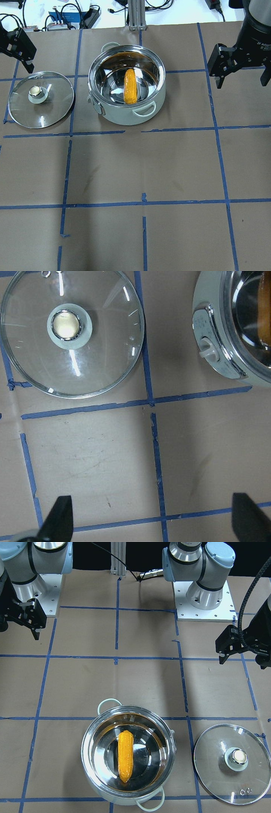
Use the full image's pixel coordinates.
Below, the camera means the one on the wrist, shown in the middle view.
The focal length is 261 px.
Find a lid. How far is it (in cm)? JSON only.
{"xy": [32, 355], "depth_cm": 44.5}
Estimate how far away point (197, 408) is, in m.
0.47
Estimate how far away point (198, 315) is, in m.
0.35
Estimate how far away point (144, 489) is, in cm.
50.1
